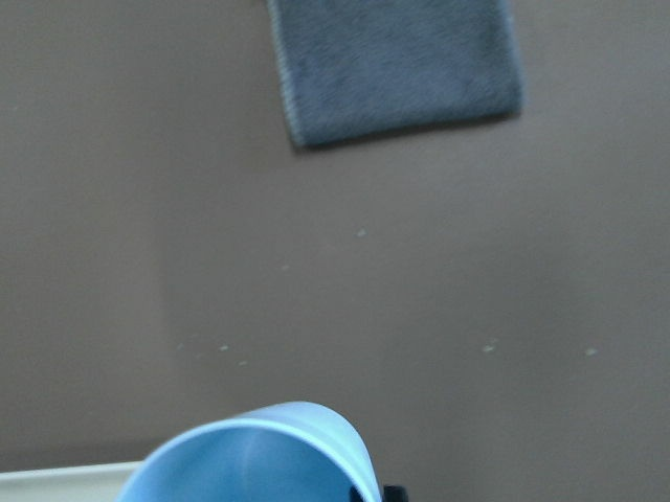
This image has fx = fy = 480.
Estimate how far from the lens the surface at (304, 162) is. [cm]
26.6 cm

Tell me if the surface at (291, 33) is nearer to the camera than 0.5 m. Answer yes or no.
Yes

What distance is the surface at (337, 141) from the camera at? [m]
0.264 m

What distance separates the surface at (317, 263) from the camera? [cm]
25.7 cm

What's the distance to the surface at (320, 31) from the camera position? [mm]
266 mm

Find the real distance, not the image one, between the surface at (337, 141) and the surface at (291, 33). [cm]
6.6 cm

